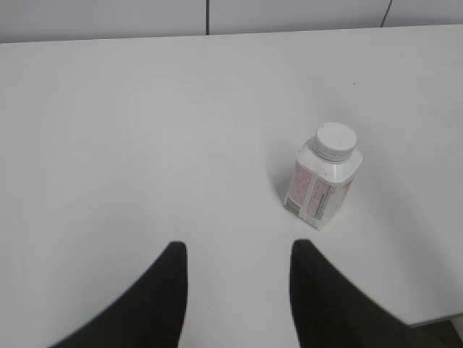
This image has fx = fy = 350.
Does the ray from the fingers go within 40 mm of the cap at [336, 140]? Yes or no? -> no
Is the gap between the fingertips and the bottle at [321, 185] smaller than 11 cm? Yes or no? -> no
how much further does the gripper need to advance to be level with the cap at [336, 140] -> about 0.210 m
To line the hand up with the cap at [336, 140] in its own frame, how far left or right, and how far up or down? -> right by 0.090 m / down by 0.021 m
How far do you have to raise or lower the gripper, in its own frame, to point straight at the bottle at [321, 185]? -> down by 0.066 m
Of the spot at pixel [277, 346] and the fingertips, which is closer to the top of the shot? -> the fingertips
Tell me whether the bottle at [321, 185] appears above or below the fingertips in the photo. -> above
